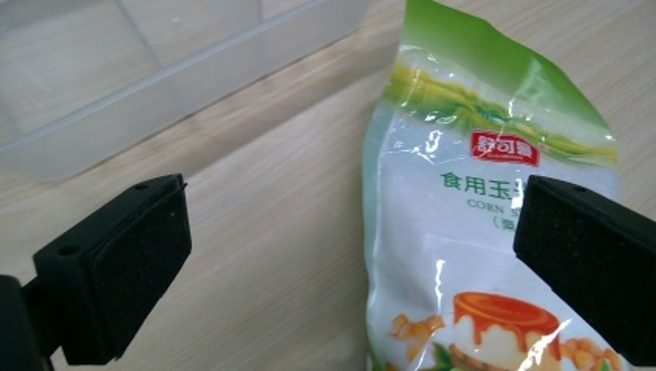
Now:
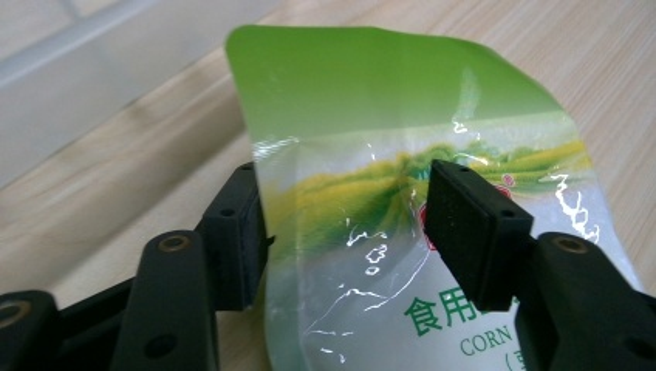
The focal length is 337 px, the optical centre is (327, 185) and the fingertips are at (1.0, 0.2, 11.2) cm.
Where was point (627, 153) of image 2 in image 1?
[631, 149]
